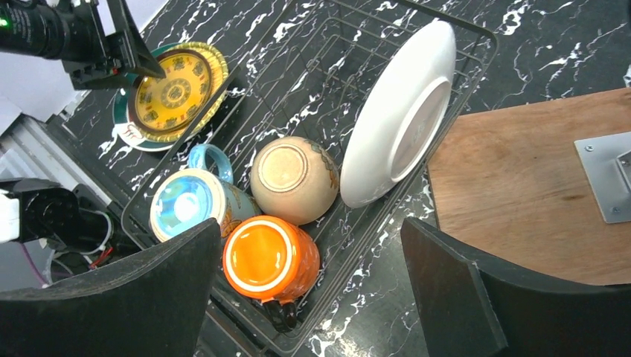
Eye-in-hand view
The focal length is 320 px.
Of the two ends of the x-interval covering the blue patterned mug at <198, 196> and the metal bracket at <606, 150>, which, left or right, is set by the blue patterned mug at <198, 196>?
Left.

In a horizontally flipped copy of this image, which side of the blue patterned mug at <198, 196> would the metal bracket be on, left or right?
Left.

